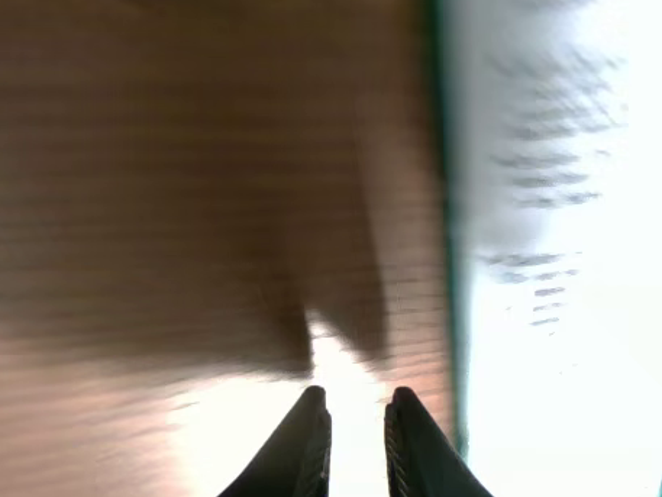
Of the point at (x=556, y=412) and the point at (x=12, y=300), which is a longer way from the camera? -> The point at (x=556, y=412) is the farther one.
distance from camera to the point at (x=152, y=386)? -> Close to 9.3 cm.
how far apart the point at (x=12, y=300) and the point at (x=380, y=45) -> roughly 7.5 cm
